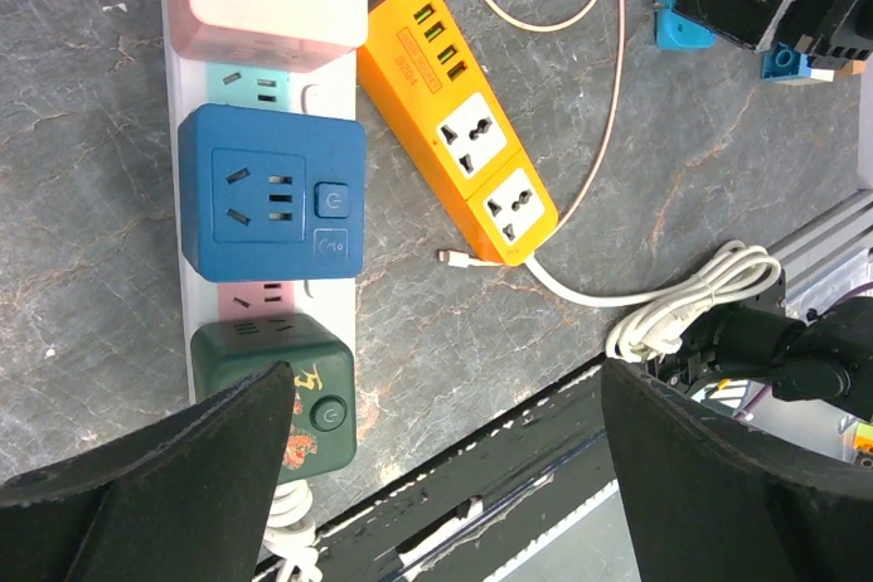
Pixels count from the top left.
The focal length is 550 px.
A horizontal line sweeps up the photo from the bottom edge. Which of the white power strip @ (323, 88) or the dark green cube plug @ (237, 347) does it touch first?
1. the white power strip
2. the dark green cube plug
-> 2.
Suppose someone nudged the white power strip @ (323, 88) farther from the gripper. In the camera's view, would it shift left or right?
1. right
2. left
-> 2.
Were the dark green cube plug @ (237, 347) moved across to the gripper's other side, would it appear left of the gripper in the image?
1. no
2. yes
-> 1.
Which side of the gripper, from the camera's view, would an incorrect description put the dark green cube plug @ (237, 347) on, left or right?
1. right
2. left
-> 1.
